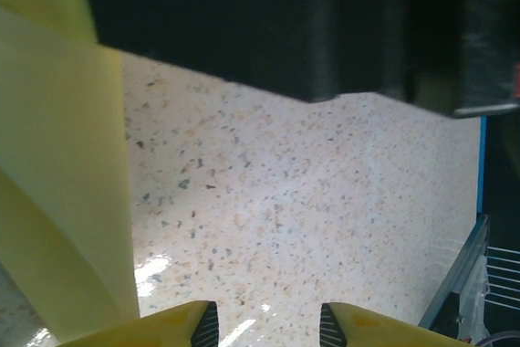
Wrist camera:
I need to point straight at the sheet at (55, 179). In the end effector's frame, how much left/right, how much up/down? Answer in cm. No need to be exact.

Left by 6 centimeters; up by 3 centimeters

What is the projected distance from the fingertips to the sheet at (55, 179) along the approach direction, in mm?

About 15 millimeters

